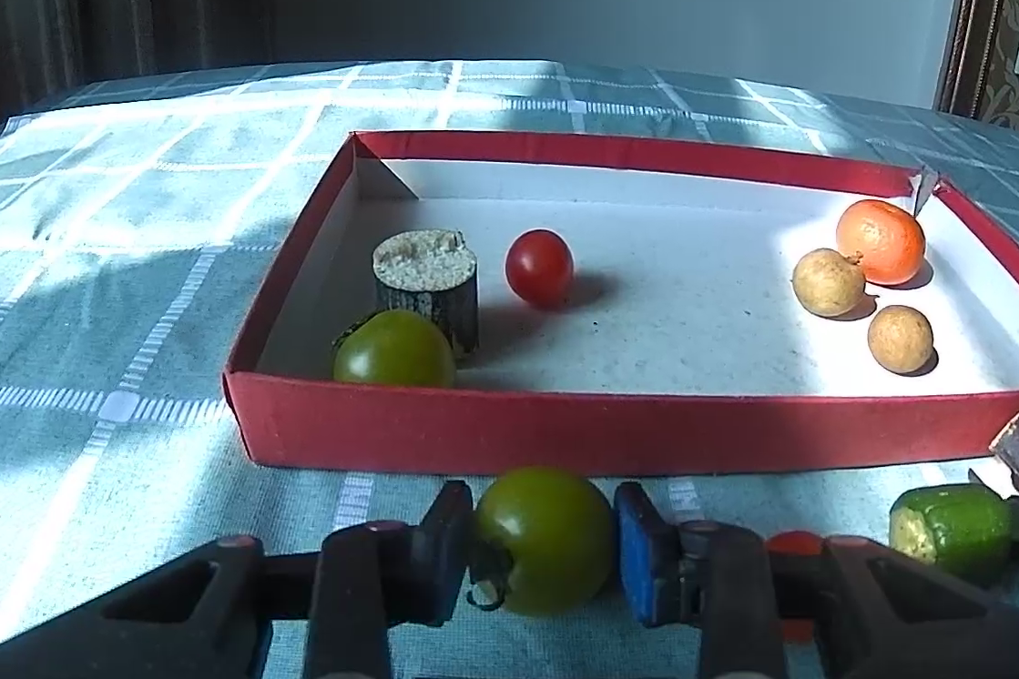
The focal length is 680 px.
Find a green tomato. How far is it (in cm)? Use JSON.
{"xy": [543, 542], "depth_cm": 13.1}
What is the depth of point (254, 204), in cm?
31.4
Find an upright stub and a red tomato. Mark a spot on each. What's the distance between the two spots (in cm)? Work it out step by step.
Upright stub: pixel (429, 292), depth: about 20.5 cm
Red tomato: pixel (538, 267), depth: about 24.2 cm
Gap across the image: about 3.5 cm
Depth gap = 24.2 - 20.5 = 3.7 cm
Distance = sqrt(gap across the image^2 + depth gap^2) = sqrt(3.5^2 + 3.7^2) = 5.1 cm
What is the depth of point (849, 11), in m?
0.96
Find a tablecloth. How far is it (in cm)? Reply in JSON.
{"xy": [19, 319], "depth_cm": 22.4}
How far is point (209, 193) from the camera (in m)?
0.32
